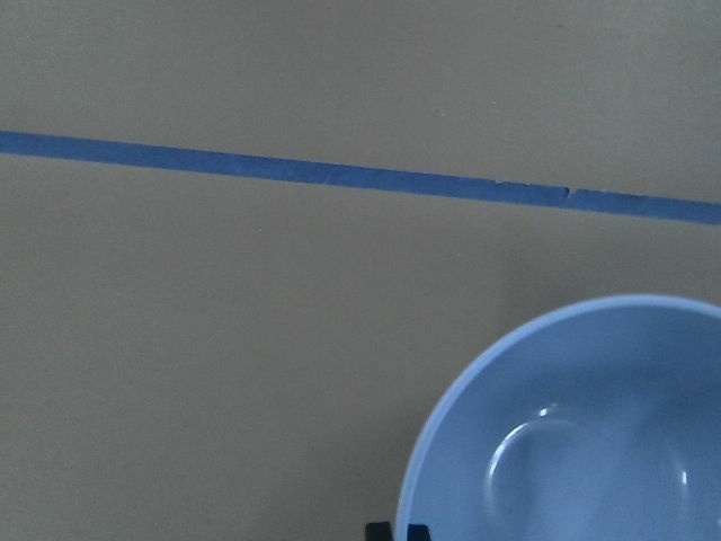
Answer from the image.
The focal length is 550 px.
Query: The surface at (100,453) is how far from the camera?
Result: The surface at (100,453) sits about 21.7 centimetres away.
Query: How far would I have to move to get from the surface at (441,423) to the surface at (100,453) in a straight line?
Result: 14.3 centimetres or so.
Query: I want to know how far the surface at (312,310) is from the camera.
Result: 22.5 centimetres or so.
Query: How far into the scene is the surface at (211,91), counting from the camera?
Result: Somewhere near 23.7 centimetres.
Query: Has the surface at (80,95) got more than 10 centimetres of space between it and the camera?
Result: Yes.
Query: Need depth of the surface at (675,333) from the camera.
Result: Maybe 16.7 centimetres.
